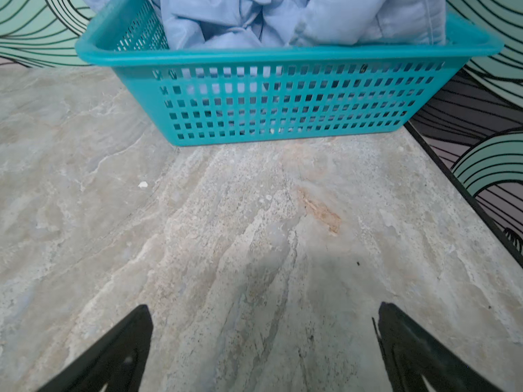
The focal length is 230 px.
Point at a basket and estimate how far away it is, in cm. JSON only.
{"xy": [212, 97], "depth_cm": 20.0}
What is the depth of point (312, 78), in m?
0.198
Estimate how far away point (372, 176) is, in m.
0.243
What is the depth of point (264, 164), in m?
0.246
